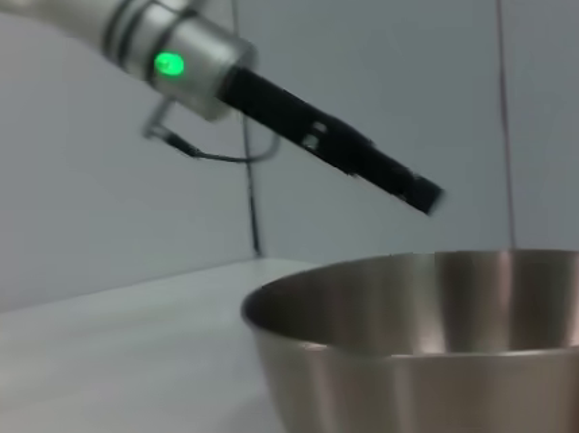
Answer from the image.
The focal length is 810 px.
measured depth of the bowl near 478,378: 0.32 m
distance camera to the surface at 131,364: 0.64 m
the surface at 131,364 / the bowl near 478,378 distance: 0.38 m
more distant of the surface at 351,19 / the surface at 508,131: The surface at 351,19
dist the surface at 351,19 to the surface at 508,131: 0.23 m
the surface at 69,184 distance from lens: 0.90 m
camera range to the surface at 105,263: 0.92 m
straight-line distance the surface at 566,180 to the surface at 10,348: 0.50 m
